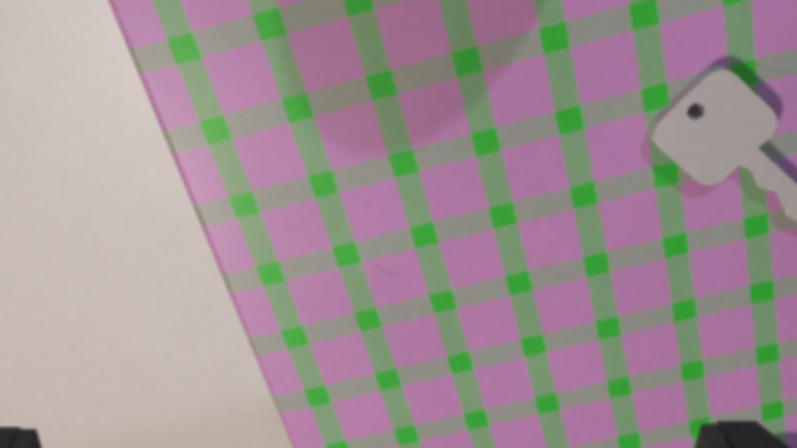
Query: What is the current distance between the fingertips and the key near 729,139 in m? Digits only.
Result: 0.128
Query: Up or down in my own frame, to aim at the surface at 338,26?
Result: up
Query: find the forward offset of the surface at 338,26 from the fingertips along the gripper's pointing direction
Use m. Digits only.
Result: 0.103
